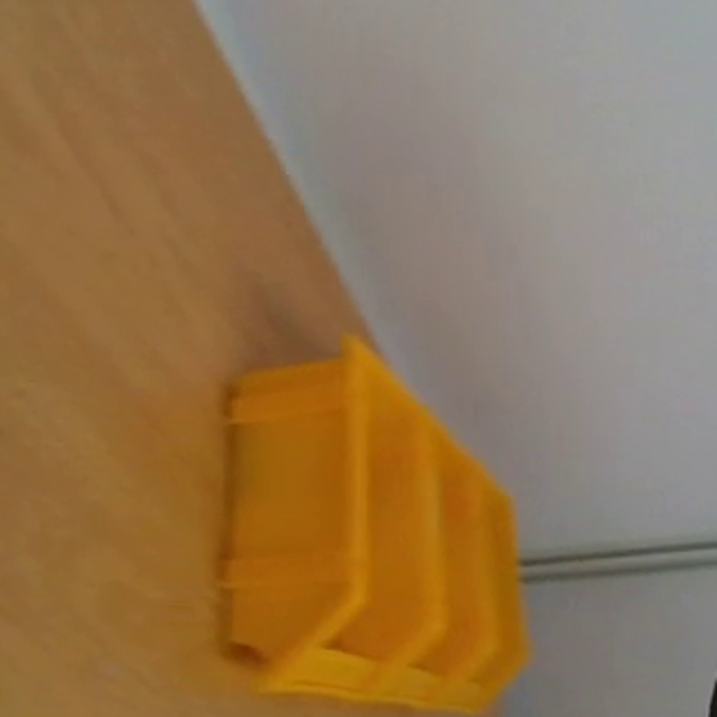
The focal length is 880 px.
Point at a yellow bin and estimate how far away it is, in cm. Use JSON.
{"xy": [356, 479], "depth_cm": 43.0}
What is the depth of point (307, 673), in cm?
43.3
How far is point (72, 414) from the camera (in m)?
0.363
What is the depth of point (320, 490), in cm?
43.9
